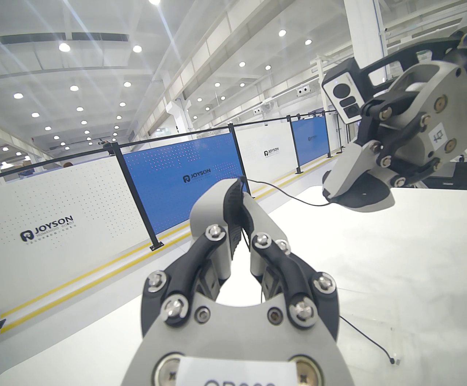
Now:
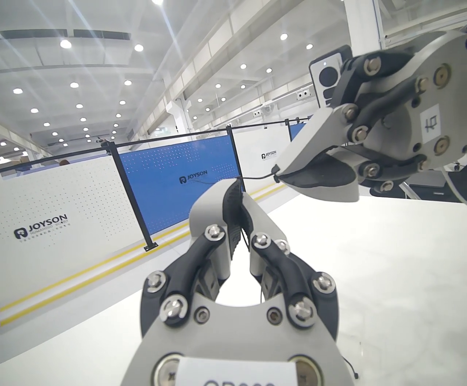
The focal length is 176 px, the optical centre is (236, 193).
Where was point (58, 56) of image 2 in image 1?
[57, 60]
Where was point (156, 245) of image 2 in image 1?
[162, 244]
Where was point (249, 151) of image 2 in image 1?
[251, 148]
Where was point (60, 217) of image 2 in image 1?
[66, 218]
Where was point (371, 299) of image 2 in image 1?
[397, 284]
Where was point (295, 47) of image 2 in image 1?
[294, 43]
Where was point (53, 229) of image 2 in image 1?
[60, 231]
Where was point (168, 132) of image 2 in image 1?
[168, 132]
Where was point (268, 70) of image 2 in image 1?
[267, 67]
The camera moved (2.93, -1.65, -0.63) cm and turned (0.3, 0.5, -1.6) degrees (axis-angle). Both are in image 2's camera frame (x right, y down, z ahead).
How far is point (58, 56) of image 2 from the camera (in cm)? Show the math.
In image 1: (57, 60)
Lens distortion: too large to triangulate
Depth by eye ≈ 314.8 cm
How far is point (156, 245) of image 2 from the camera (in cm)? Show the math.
In image 1: (162, 244)
Lens distortion: small
Without the rotation = (162, 244) rotated by (-0.3, -0.5, 1.6) degrees = (159, 243)
Disparity in x = 159 − 156 = 3 px, too small to triangulate
Depth by eye ≈ 193.0 cm
